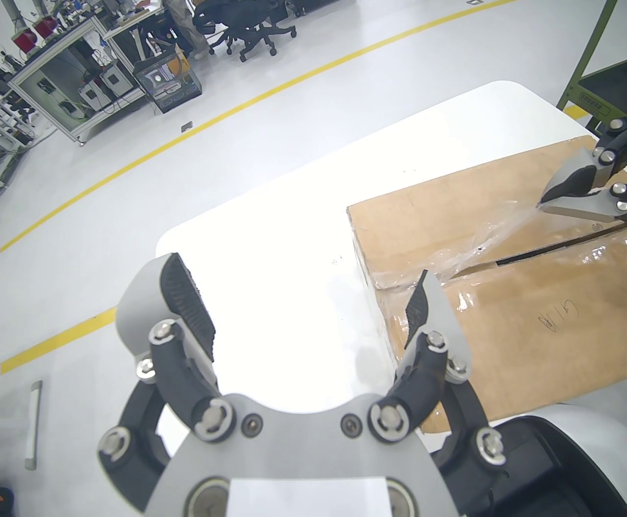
The nearer to the camera, of pixel x=332, y=137 and the tape at x=494, y=234, is the tape at x=494, y=234.
Of pixel x=494, y=127 and the box at x=514, y=333, the one sitting further away is pixel x=494, y=127.
From the camera's viewpoint, the farther of pixel x=58, y=134 and pixel x=352, y=133 is pixel x=58, y=134.
Measured from the camera, pixel x=216, y=256 is 53.1 cm away.
